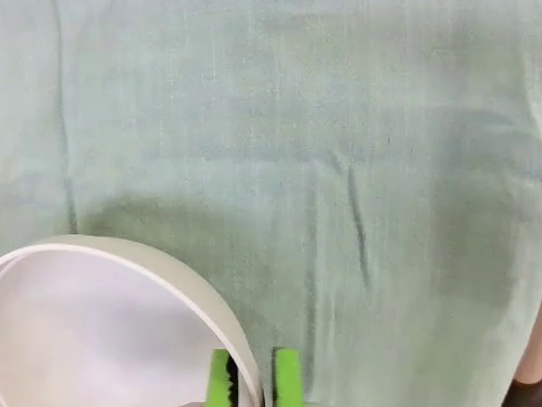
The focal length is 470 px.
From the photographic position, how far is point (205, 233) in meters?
0.171

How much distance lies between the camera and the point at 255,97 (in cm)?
15.7

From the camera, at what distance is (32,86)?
0.166 meters

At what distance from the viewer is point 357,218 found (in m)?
0.162

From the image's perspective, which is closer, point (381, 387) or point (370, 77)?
point (370, 77)

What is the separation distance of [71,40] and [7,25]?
3.1 centimetres

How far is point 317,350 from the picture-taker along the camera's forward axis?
175 millimetres

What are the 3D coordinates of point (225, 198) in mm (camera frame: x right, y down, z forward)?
(-16, -2, 167)

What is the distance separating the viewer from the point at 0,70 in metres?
0.164

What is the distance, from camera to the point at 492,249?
0.484 feet

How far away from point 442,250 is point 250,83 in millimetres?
88

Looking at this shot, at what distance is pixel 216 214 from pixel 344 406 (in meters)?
0.094

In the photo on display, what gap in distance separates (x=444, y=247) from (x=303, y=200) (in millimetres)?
53

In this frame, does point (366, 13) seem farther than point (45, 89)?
No

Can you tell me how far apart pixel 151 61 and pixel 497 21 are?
0.384ft

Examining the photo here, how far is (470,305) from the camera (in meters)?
0.154

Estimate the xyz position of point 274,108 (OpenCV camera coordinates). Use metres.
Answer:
(0.001, -0.032, 0.157)

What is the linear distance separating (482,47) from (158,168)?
0.119 meters

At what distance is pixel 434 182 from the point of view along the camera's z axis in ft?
0.506

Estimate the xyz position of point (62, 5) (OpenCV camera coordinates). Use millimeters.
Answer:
(-76, -76, 153)
